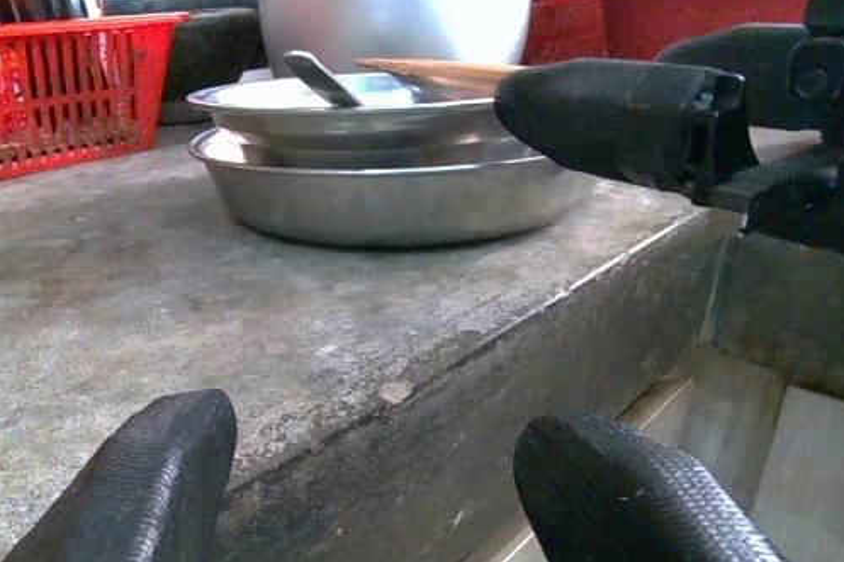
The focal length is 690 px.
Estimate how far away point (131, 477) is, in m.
0.074
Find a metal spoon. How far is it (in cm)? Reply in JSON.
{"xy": [303, 63], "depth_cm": 25.2}
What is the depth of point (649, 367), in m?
0.286
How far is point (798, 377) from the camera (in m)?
0.311
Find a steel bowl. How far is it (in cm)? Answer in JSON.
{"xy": [506, 191], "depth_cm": 23.4}
